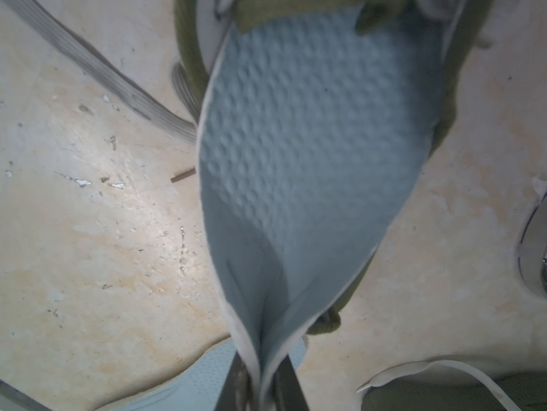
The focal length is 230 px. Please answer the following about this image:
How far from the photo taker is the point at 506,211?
0.621 ft

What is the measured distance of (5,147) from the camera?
13.4 centimetres

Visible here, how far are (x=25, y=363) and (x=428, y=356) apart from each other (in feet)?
1.272

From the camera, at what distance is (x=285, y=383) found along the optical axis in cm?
6.9

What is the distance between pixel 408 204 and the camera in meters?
0.177

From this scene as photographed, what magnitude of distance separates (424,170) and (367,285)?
96 mm

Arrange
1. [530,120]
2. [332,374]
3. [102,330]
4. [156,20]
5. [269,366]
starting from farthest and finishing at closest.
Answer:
[332,374]
[102,330]
[530,120]
[156,20]
[269,366]

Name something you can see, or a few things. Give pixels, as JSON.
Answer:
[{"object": "light blue dimpled insole", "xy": [310, 142]}, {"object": "shoe", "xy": [190, 53]}]

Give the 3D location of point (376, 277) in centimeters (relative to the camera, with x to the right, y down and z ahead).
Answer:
(8.7, 5.8, 19.8)

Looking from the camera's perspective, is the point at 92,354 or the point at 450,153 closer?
the point at 450,153

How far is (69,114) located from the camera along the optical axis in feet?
0.435

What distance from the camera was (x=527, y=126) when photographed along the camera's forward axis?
16.8 centimetres

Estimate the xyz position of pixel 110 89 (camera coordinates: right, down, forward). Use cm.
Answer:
(-9.5, -6.2, 13.1)

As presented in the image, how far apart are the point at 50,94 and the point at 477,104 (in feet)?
0.861

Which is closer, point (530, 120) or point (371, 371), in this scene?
point (530, 120)

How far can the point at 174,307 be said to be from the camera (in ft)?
0.611

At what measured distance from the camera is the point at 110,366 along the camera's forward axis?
0.661ft

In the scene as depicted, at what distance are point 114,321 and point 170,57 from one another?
0.194m
